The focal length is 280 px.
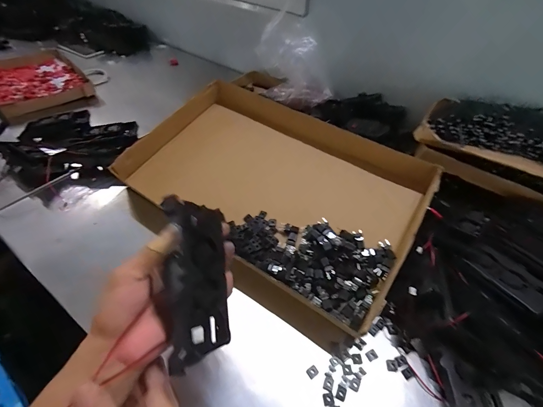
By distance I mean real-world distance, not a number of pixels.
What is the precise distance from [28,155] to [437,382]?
81.5cm

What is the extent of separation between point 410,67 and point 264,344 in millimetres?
841

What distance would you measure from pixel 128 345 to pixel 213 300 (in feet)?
0.26

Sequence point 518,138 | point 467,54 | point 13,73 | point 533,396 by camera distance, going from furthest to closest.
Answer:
point 13,73 > point 467,54 > point 518,138 > point 533,396

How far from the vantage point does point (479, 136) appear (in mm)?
522

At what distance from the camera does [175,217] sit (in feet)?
0.88

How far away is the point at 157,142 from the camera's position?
1.918 feet

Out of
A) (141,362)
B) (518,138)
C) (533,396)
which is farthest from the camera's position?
(518,138)

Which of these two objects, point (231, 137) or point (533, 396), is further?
point (231, 137)

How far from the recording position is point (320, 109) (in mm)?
765

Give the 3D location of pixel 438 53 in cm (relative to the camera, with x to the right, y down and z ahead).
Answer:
(47.0, -42.1, 79.9)

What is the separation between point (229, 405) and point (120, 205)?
40.3 cm

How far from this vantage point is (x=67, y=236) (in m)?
0.50

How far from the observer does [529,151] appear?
49.7 cm

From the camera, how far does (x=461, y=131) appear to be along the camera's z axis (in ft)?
1.73

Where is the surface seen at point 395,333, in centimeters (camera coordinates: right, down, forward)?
(17.6, 18.4, 40.3)

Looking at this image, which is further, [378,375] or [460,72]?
[460,72]

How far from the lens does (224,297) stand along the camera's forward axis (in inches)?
11.85

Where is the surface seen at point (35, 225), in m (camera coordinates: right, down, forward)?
(-0.426, 0.040, 0.513)

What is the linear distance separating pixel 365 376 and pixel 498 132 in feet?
1.55

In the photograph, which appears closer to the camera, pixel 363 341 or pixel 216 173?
pixel 363 341

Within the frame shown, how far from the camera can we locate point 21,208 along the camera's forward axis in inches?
21.18

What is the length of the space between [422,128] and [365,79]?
1.208 feet
